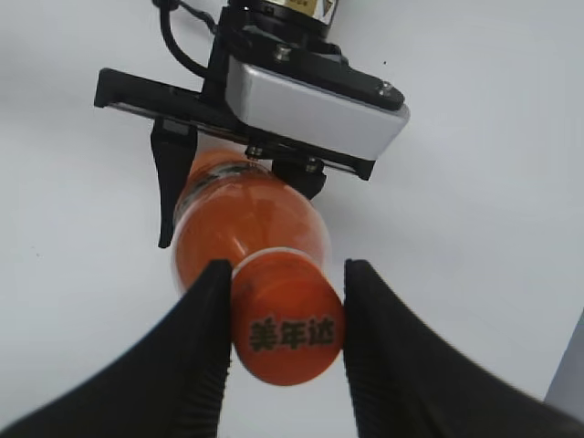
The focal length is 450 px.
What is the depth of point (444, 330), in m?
0.420
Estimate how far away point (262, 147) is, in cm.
24.2
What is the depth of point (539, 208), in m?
0.421
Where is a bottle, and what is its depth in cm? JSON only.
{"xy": [238, 214], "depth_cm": 15.3}
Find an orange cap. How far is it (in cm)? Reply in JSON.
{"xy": [286, 309], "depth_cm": 11.0}
